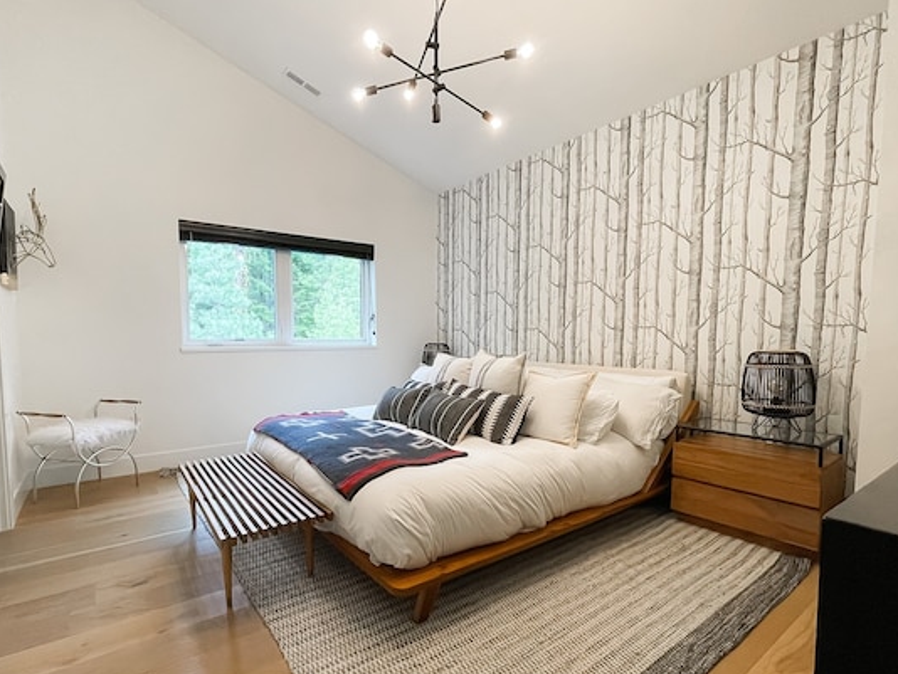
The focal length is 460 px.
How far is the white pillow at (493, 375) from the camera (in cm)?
315.0
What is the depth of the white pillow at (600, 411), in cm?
274.0
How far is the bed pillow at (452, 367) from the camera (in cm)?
347.1
